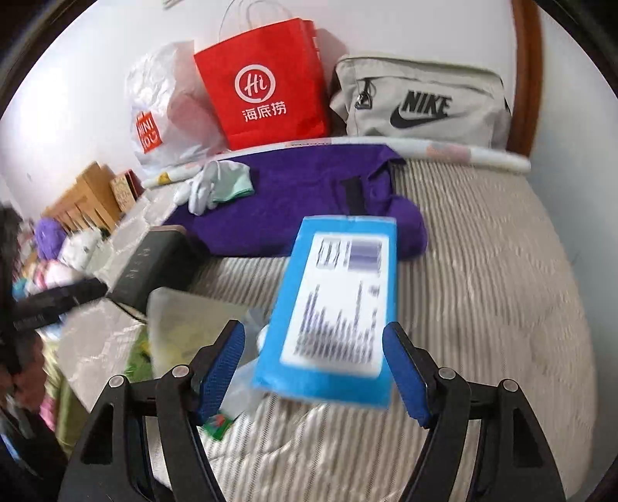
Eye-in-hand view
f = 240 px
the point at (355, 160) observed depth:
13.6 inches.
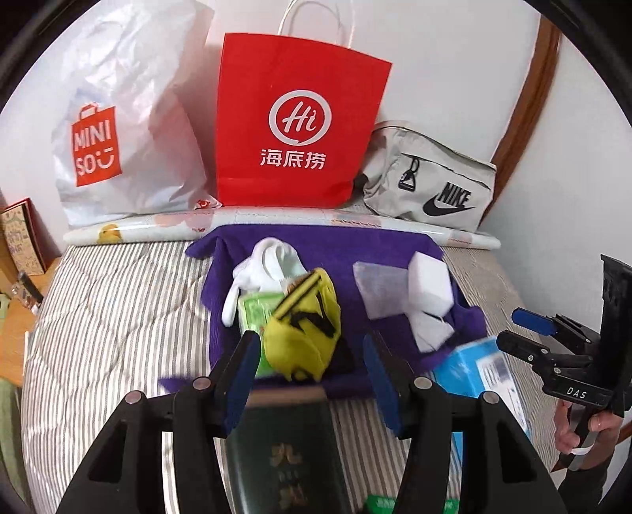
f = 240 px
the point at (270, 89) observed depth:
9.4 inches.
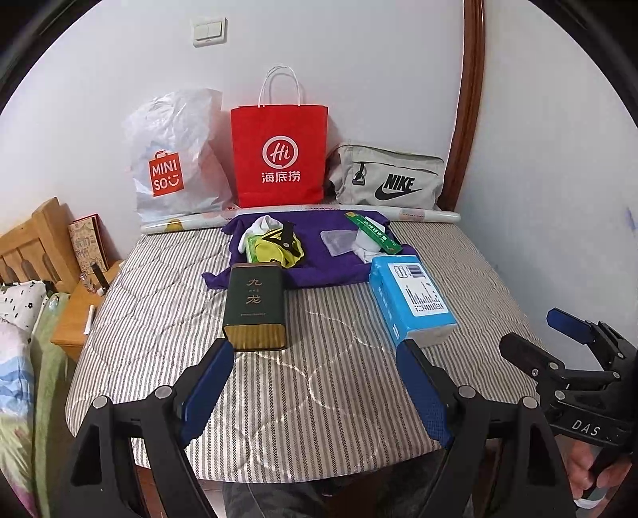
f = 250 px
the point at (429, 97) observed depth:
22.1 inches.
